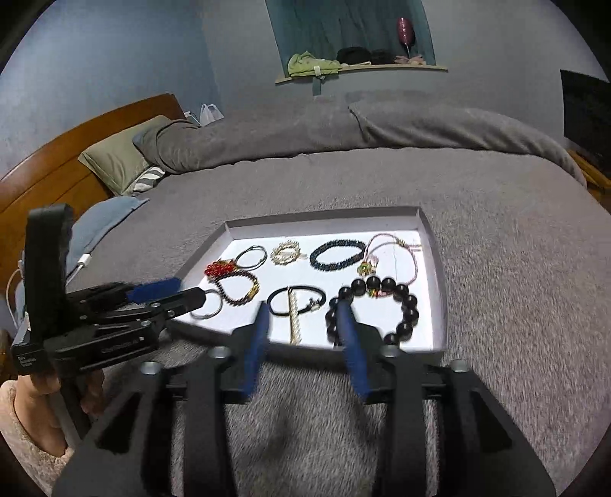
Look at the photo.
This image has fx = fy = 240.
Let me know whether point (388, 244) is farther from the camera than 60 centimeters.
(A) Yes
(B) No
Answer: B
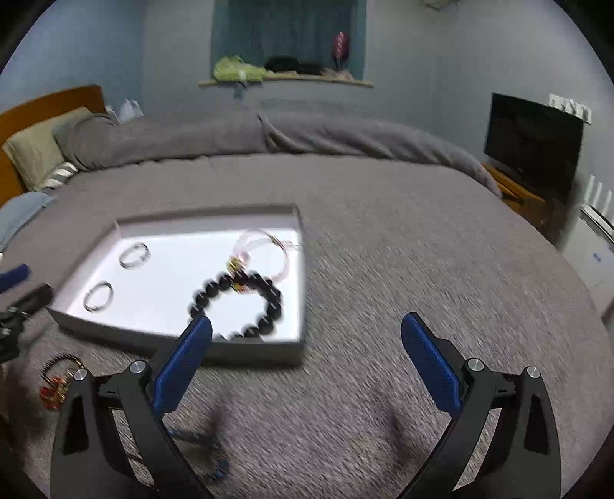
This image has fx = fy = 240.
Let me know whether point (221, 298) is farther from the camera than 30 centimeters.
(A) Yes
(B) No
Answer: B
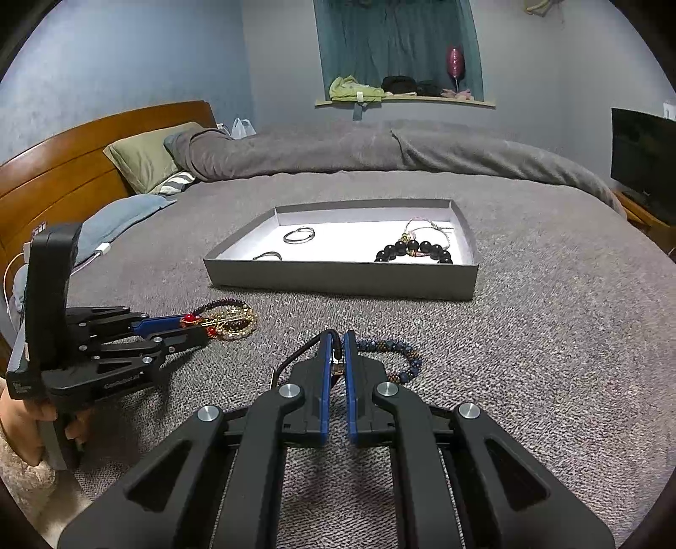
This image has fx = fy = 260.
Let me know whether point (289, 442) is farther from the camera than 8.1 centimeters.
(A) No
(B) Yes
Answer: A
